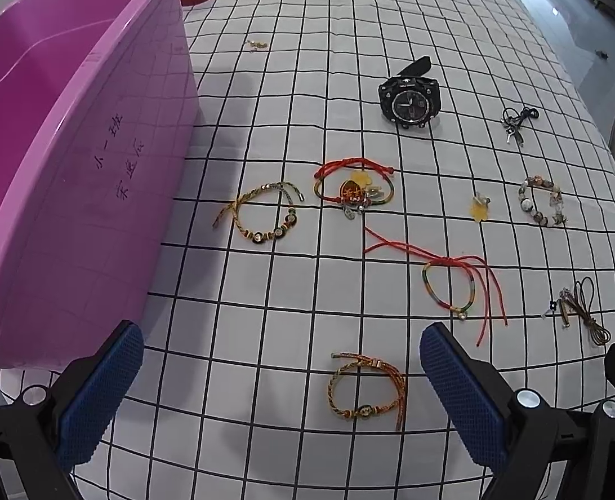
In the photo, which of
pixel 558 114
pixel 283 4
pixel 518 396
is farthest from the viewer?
pixel 283 4

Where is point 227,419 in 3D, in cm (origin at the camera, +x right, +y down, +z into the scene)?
(-6.0, 13.3, 24.2)

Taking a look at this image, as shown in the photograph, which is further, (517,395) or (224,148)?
(224,148)

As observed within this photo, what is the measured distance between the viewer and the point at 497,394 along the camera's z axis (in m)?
0.073

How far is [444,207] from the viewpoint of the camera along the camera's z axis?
1.028 ft

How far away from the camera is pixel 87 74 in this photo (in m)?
0.124

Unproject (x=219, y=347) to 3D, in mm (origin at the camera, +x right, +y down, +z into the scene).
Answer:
(-69, 79, 264)

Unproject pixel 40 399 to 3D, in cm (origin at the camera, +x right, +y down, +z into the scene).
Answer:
(-6.3, 3.8, 5.9)

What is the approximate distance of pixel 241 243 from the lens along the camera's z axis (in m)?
0.298

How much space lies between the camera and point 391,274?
0.288 meters

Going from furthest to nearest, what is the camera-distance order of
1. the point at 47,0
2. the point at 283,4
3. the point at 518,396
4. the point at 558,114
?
the point at 283,4 > the point at 558,114 > the point at 47,0 > the point at 518,396

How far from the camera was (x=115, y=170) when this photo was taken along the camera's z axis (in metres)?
0.186

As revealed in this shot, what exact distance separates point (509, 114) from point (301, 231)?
0.318 meters

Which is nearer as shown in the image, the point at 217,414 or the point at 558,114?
the point at 217,414

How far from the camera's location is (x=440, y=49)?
412mm

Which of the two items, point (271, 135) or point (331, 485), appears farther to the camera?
point (271, 135)

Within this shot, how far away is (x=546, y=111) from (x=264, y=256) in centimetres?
43.2

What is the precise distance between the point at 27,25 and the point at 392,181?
1.457ft

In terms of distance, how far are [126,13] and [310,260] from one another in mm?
232

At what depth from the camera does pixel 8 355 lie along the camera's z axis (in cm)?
10.5

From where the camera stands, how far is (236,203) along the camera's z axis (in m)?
0.308

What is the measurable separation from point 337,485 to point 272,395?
9.2 centimetres

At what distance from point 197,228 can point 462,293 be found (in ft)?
0.799
